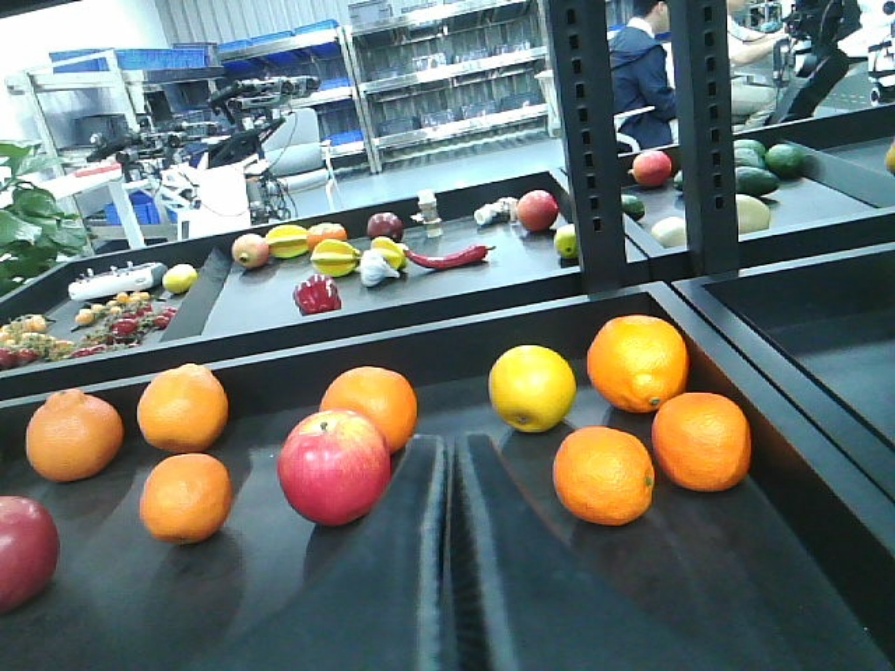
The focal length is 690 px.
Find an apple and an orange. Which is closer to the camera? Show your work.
Apple: at (333, 462), depth ≈ 56.3 cm
Orange: at (76, 432), depth ≈ 74.2 cm
Depths: 56.3 < 74.2
Answer: apple
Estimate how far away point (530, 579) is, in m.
0.074
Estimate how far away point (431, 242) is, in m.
1.432
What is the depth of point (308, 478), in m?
0.561
